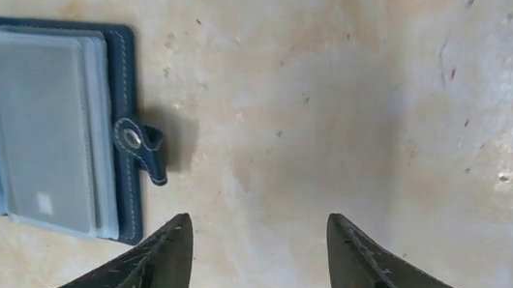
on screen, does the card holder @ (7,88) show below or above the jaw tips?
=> Above
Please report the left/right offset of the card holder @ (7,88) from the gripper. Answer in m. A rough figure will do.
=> Left by 0.12 m
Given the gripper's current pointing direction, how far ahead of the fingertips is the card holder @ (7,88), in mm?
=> 69 mm
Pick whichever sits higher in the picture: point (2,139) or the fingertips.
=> Point (2,139)
